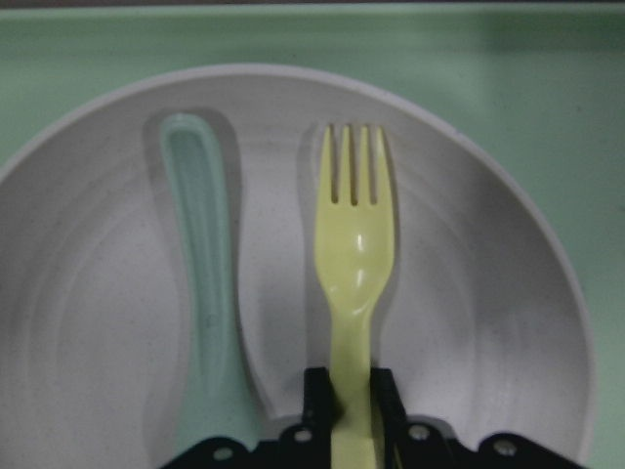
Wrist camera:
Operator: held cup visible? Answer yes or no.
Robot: no
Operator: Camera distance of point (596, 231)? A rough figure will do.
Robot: 154 millimeters
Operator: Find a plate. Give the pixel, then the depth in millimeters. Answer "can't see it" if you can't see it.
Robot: (469, 292), 149 millimeters
